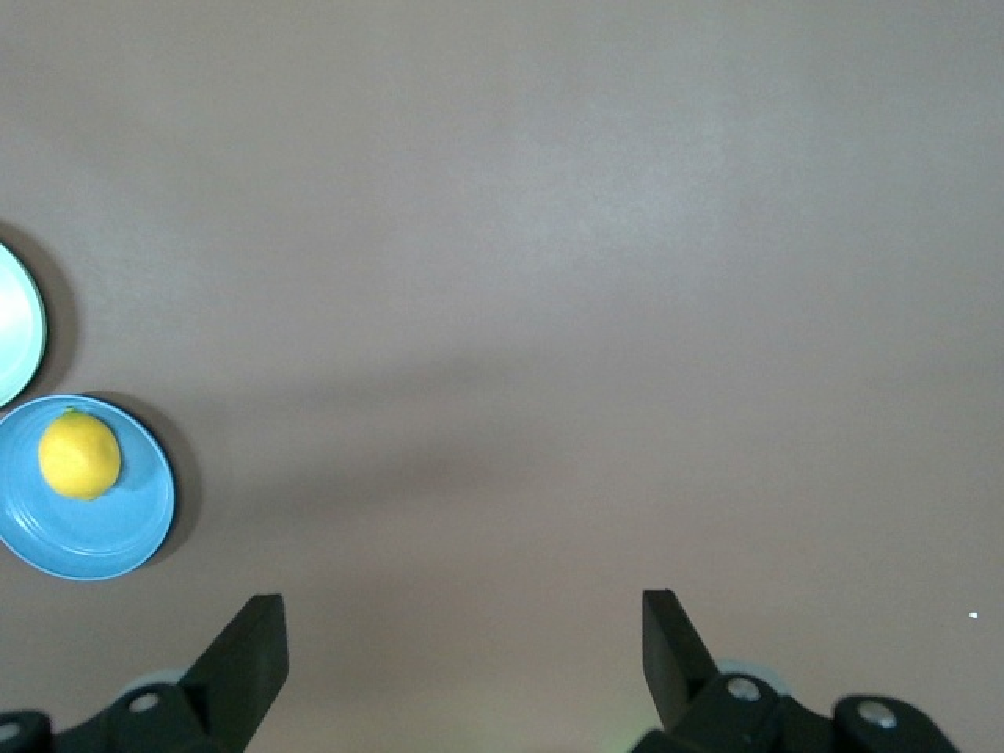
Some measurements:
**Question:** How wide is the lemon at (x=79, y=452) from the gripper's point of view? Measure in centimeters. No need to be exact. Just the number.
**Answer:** 8

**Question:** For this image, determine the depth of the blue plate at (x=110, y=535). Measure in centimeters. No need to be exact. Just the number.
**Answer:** 64

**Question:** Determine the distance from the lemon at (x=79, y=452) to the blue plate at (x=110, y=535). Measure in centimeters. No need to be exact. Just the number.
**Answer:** 12

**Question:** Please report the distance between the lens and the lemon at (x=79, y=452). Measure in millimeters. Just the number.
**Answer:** 579

